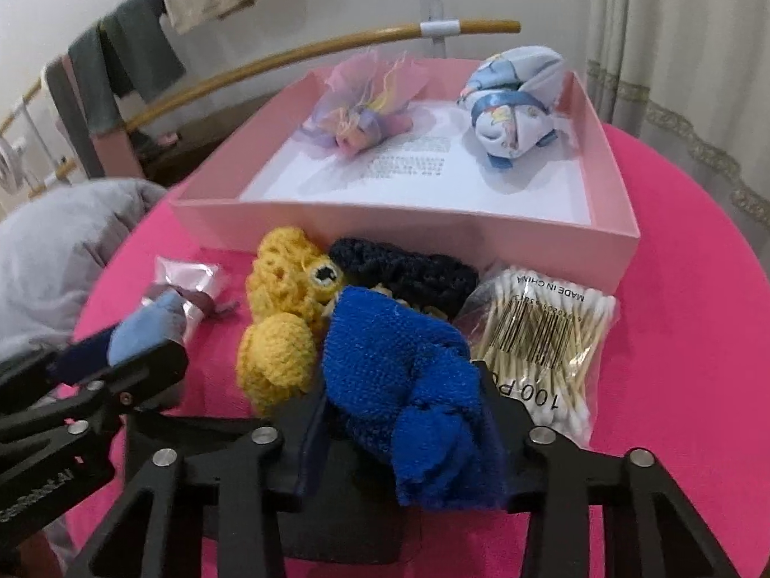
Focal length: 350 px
The real width of the dark blue knitted cloth @ [400, 378] is roughly 42mm.
The segment joining the pink tray @ [593, 254] and the dark blue knitted cloth @ [400, 378] has a length of 105mm.
The camera is separated from the dark blue knitted cloth @ [400, 378] by 97mm.
